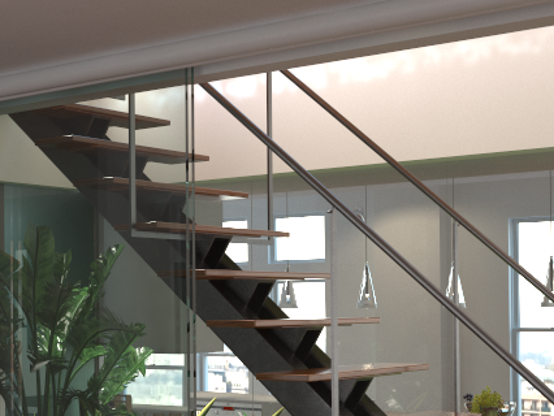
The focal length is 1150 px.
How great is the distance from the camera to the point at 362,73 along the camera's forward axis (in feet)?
19.3

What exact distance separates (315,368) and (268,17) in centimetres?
126

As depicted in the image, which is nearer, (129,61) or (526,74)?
(129,61)

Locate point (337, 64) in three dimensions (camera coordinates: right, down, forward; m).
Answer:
(0.31, -0.73, 5.98)

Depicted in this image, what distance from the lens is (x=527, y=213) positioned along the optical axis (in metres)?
5.49

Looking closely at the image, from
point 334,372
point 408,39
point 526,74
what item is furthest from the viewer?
point 526,74

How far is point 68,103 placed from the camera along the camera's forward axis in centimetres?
380

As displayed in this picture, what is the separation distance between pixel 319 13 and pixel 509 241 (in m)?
2.67

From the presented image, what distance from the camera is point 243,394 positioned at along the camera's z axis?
6382 mm

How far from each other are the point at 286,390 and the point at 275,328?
24 centimetres

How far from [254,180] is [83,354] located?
9.36ft

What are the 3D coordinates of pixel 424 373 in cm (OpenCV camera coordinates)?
(73, 83, 574)

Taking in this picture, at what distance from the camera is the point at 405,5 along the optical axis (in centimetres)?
297

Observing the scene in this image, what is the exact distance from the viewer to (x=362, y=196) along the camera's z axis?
602cm

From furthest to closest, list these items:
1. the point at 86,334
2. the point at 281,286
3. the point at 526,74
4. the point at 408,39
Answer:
the point at 281,286
the point at 526,74
the point at 86,334
the point at 408,39

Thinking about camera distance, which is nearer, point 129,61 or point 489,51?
point 129,61

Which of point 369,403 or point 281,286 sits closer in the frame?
point 369,403

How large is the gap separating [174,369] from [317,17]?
1.13 m

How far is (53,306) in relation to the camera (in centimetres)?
379

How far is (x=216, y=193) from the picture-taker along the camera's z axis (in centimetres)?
445

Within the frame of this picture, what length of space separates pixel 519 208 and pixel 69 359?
8.52 ft

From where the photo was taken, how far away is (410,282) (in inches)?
229

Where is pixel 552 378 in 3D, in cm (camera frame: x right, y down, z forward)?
(127, 79, 536)
